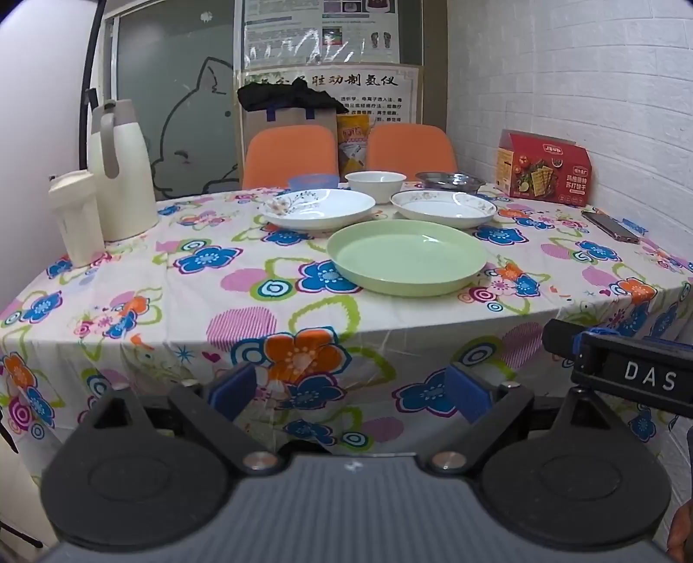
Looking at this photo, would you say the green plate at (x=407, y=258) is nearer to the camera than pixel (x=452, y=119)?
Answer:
yes
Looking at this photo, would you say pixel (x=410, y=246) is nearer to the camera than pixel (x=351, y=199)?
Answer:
yes
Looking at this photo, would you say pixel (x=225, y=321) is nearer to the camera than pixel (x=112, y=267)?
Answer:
yes
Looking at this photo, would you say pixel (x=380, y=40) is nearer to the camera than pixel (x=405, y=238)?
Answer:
no
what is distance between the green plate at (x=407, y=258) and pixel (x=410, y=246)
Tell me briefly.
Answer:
distance from the green plate at (x=407, y=258) to pixel (x=410, y=246) is roughly 39 mm
